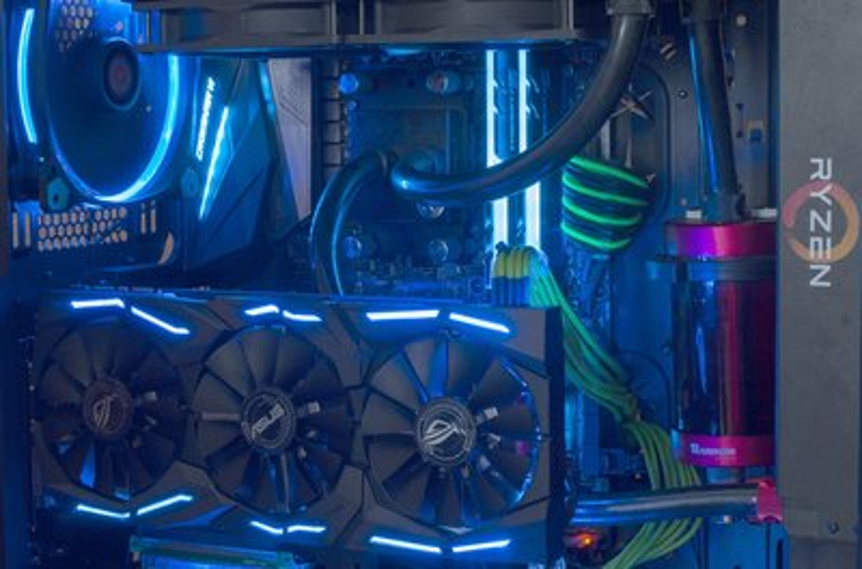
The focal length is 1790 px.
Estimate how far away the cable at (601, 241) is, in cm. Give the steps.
Edges: (560, 227), (630, 241)
True size ≈ 3.7 cm
Size in the image = √((630 − 560)² + (241 − 227)²) = 71 px
Depth = focal length × true size / size in the image = 1790 × 3.7 / 71 = 93.3 cm
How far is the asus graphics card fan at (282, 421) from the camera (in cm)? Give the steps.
Edges: (271, 327), (273, 514)
True size ≈ 9.0 cm
Size in the image = √((273 − 271)² + (514 − 327)²) = 187 px
Depth = focal length × true size / size in the image = 1790 × 9.0 / 187 = 86.1 cm
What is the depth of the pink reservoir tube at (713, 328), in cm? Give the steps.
Edges: (721, 221), (720, 467)
True size ≈ 11.5 cm
Size in the image = √((721 − 720)² + (467 − 221)²) = 246 px
Depth = focal length × true size / size in the image = 1790 × 11.5 / 246 = 83.7 cm
